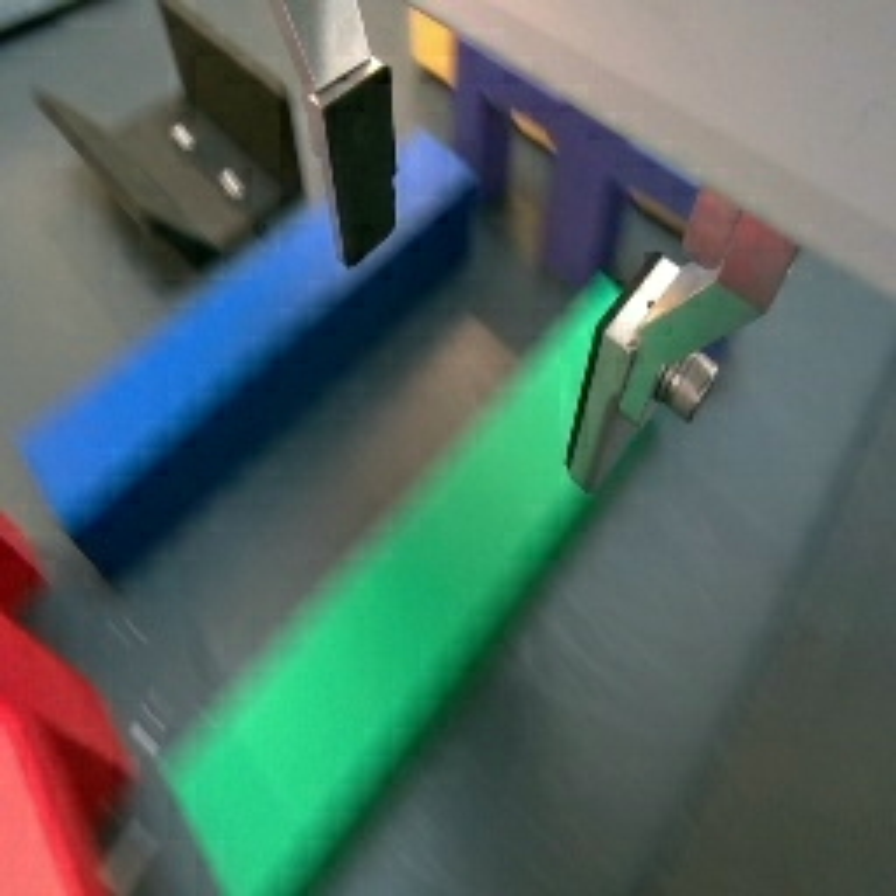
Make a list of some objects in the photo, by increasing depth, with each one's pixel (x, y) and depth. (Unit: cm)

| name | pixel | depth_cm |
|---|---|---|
| green rectangular block | [271, 785] | 14.2 |
| red plastic block | [36, 684] | 14.3 |
| blue rectangular block | [124, 456] | 18.7 |
| purple plastic block | [600, 169] | 22.9 |
| black metal bracket | [204, 169] | 31.0 |

